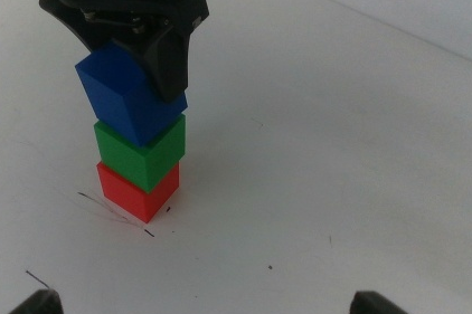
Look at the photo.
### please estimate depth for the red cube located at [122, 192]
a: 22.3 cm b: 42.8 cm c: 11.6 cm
b: 42.8 cm

